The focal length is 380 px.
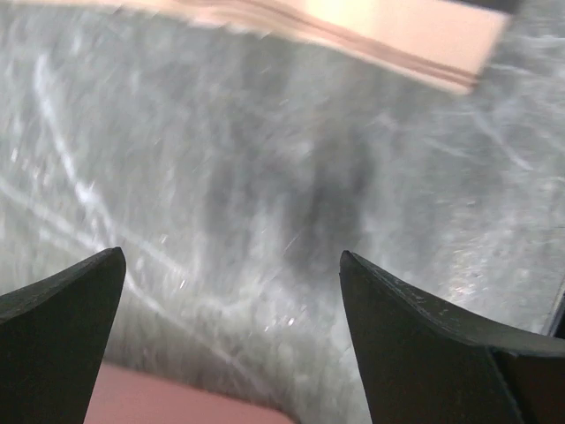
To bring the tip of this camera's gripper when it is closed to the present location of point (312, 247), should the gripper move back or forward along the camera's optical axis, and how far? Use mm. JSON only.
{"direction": "forward", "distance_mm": 62}

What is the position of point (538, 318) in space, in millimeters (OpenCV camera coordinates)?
(123, 52, 195)

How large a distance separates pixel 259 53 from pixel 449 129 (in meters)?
0.103

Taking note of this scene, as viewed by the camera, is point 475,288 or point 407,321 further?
point 475,288

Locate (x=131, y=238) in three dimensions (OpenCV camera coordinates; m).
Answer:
(-0.094, 0.016, 0.229)

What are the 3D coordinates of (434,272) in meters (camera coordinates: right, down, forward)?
(0.077, 0.031, 0.201)

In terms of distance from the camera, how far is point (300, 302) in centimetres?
21.5

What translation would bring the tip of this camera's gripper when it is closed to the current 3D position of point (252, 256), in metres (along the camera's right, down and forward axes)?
(0.003, 0.007, 0.069)

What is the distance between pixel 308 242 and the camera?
21.0 centimetres

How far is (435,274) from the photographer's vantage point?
201 mm

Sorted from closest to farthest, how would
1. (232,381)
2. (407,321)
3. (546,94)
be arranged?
(407,321) < (546,94) < (232,381)

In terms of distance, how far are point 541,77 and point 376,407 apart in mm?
163

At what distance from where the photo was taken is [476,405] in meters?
0.065

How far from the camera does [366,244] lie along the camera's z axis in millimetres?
205

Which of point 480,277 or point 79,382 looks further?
point 480,277

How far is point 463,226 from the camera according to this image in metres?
0.195

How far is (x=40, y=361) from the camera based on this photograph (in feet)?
0.277

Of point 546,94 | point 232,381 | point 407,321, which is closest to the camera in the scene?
point 407,321

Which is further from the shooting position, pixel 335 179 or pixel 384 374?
pixel 335 179

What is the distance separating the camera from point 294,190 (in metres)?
0.208

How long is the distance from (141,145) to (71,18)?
0.089 metres

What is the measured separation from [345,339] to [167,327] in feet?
0.356

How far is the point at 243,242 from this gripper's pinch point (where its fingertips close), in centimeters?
6.9

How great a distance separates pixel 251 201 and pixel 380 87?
0.089 metres

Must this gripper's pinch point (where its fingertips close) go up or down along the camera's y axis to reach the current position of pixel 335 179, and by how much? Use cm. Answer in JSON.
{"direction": "up", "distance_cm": 3.5}

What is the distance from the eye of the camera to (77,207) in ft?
0.766

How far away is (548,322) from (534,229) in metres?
0.046
